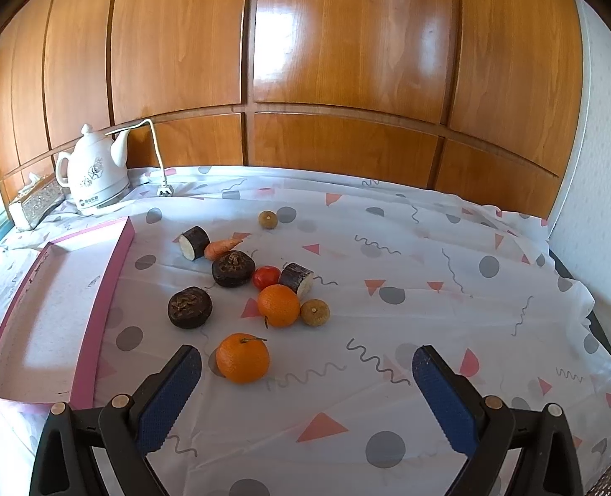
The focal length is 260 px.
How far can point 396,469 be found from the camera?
114mm

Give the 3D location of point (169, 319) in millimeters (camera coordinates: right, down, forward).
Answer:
(-128, 65, 210)

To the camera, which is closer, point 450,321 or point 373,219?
point 450,321

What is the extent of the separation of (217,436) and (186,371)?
0.089 m

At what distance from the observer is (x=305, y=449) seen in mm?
129

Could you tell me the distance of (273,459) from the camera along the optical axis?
121mm

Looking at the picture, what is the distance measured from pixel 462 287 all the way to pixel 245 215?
0.313 meters

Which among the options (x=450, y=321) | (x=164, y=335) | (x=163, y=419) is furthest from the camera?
(x=450, y=321)

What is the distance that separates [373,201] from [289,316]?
236 mm

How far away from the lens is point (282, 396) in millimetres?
162

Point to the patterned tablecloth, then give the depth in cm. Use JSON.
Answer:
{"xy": [395, 313], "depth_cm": 23.7}

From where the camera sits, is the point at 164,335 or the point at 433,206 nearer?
the point at 164,335

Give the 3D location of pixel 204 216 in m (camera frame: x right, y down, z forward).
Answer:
(-0.149, -0.049, 0.361)

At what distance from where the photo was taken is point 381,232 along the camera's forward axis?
35.0 centimetres

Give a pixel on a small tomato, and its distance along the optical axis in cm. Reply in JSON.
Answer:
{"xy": [266, 277], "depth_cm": 24.6}

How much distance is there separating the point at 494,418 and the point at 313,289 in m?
0.220

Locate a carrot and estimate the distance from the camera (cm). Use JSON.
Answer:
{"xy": [224, 247], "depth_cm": 26.8}

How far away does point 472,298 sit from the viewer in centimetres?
25.8

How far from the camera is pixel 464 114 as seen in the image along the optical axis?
366 mm

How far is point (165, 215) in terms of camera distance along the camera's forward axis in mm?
354
